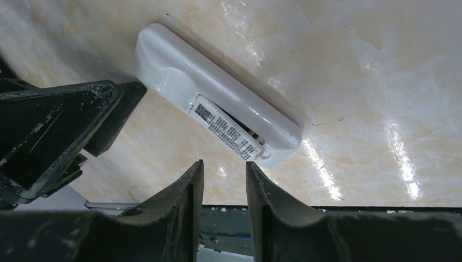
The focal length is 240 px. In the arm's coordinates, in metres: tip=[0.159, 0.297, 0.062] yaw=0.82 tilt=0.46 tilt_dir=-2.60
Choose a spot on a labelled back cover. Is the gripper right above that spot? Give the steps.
Labelled back cover: at (226, 131)
Spot straight below the gripper: (239, 142)
Offset right in the picture ≈ -0.011 m
Offset up in the picture ≈ 0.006 m
Picture right, in the arm's axes = (cos(yaw), sin(yaw)) = (cos(0.82), sin(0.82)) = (0.682, 0.731)
Picture up, in the arm's axes = (-sin(yaw), cos(yaw)) = (-0.731, 0.682)
Move = offset right × picture right + offset up × picture up = -0.011 × (0.682, 0.731) + 0.006 × (-0.731, 0.682) = (-0.012, -0.004) m
Goal = tip + move = (0.159, 0.297) + (-0.012, -0.004) = (0.147, 0.293) m
Distance to move = √((-0.012)² + (-0.004)²) = 0.013 m
Lined up (within 0.02 m)? 0.013 < 0.02, so yes
